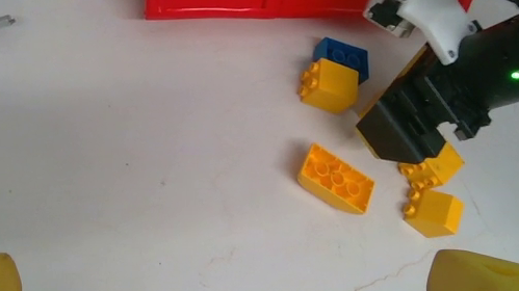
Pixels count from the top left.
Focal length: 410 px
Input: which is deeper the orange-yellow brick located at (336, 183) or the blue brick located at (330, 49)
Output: The blue brick.
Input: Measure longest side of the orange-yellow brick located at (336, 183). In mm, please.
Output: 63 millimetres.
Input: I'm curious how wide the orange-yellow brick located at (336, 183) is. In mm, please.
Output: 35 millimetres.
